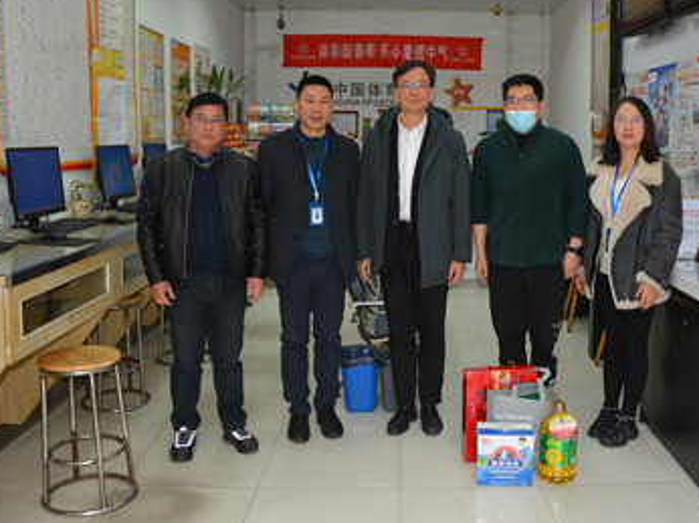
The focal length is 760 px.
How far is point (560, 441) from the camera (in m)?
3.222
